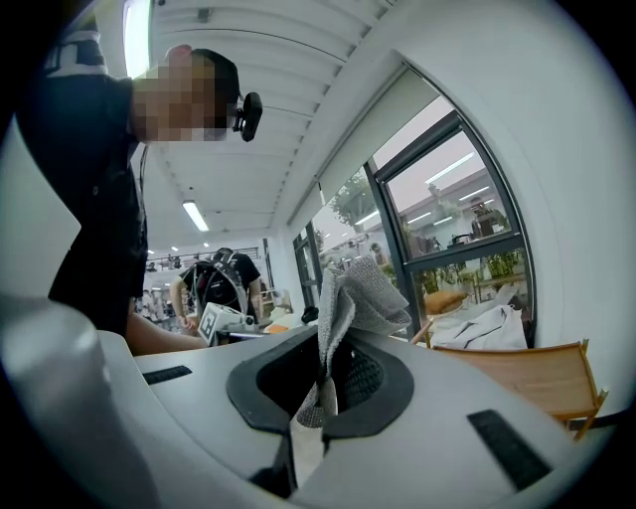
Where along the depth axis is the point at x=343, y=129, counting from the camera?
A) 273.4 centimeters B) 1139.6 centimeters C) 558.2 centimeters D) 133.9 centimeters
D) 133.9 centimeters

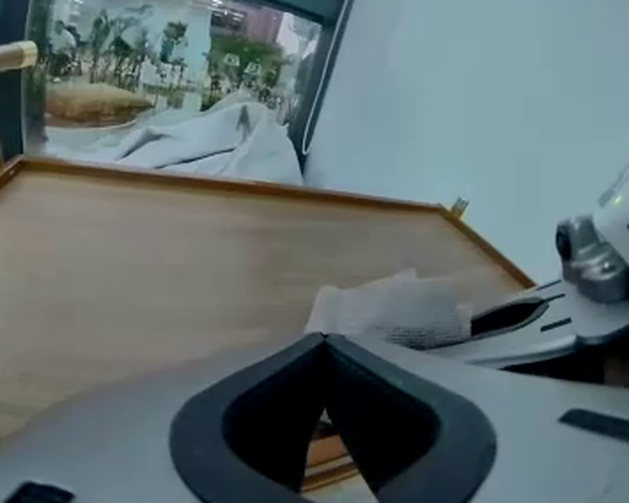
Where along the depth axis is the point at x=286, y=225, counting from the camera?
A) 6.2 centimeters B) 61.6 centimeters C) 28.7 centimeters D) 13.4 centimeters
C) 28.7 centimeters

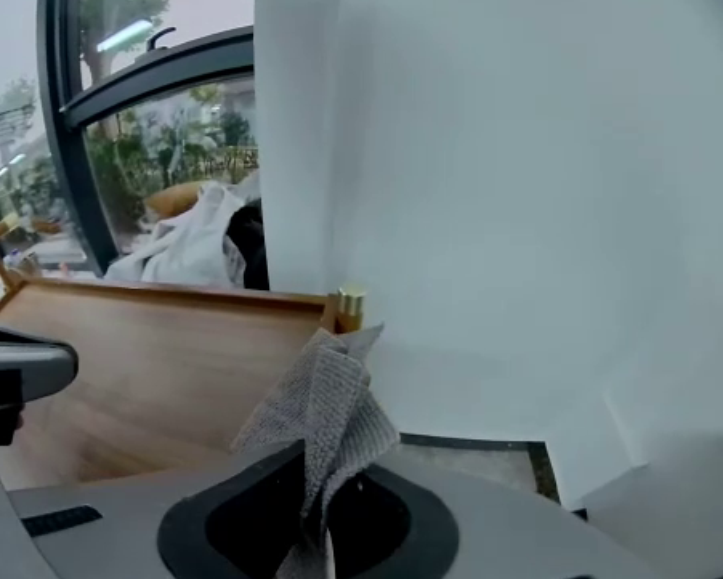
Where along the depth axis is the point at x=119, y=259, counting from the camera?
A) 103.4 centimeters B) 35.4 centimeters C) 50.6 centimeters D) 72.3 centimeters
D) 72.3 centimeters

